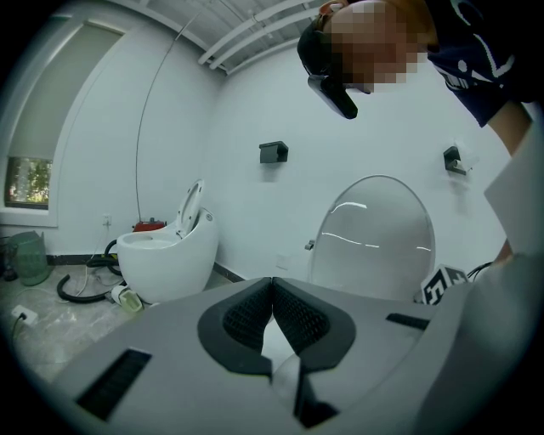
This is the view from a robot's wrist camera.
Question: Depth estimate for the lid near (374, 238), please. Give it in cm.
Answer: About 33.0 centimeters.

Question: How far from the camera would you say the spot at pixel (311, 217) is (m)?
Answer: Around 0.776 meters.

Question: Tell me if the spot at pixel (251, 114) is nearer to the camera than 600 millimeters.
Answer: no

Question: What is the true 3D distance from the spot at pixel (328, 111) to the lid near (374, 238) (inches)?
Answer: 35.0 inches or so.

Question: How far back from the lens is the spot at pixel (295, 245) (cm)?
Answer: 82.1 centimeters.

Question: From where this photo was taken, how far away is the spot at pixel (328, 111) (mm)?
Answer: About 720 millimeters.

